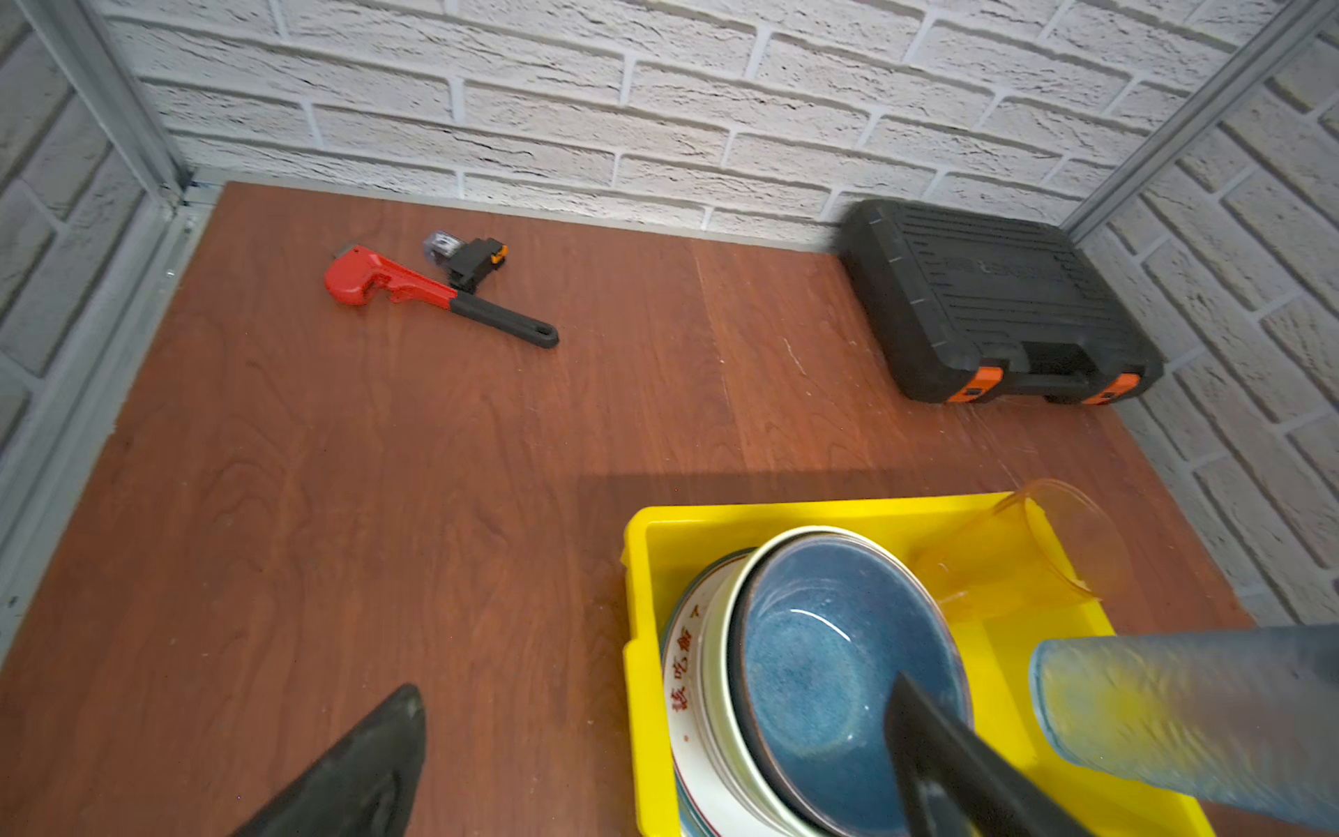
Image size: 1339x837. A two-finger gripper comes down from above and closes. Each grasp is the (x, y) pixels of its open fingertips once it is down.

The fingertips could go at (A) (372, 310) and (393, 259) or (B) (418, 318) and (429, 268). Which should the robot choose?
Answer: B

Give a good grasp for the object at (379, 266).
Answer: [[416, 317], [433, 269]]

